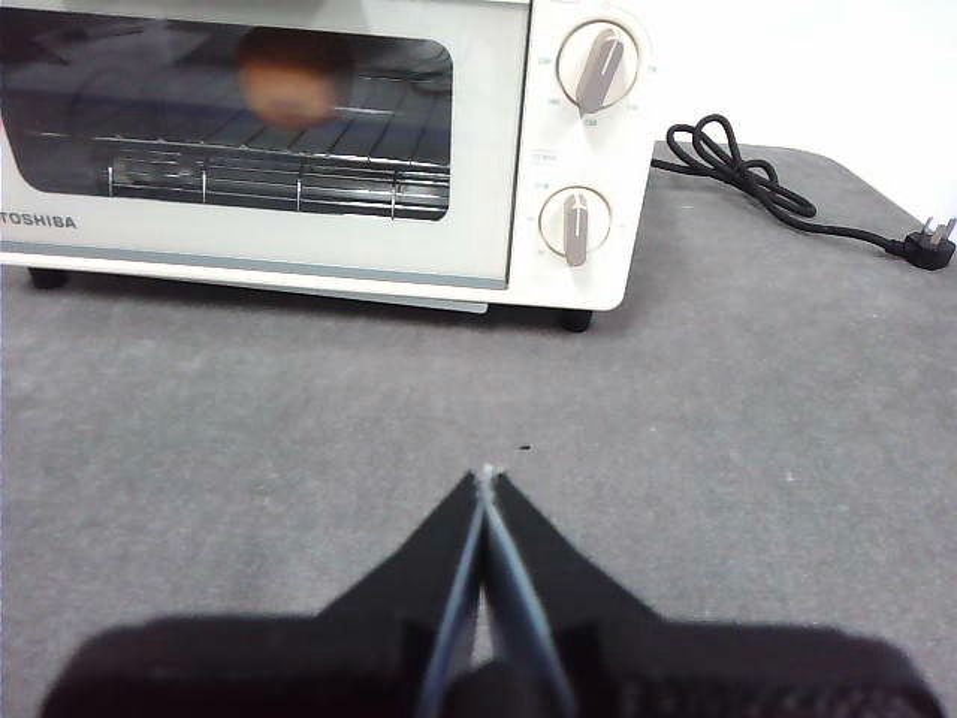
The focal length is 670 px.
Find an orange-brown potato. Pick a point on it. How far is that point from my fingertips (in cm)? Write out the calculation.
Where the fingertips would meet: at (490, 486), depth ≈ 13.4 cm
Orange-brown potato: at (293, 71), depth ≈ 31.6 cm
Ahead = object depth - fingertip depth = 31.6 - 13.4 = 18.2 cm
Right of the fingertips ≈ -9.2 cm
Down from the fingertips ≈ -15.9 cm
Total distance = √(ahead² + right² + down²) = √(18.2² + (-9.2)² + (-15.9)²) = 25.9 cm
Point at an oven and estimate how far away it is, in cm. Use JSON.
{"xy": [443, 153], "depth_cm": 33.5}
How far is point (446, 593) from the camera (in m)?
0.084
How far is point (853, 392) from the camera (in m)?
0.380
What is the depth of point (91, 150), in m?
0.342
